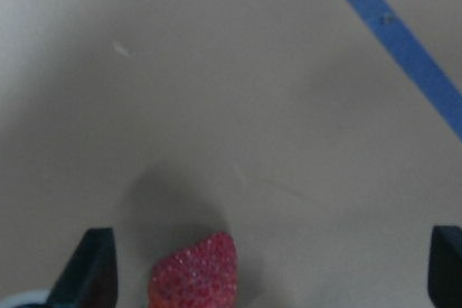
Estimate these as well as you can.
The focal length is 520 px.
- pre-approach fingertip alignment for the strawberry @ x=192, y=283 (millimeters; count right and down as positive): [-25, 17]
- remaining fingertip advance to the strawberry @ x=192, y=283 (millimeters): 8
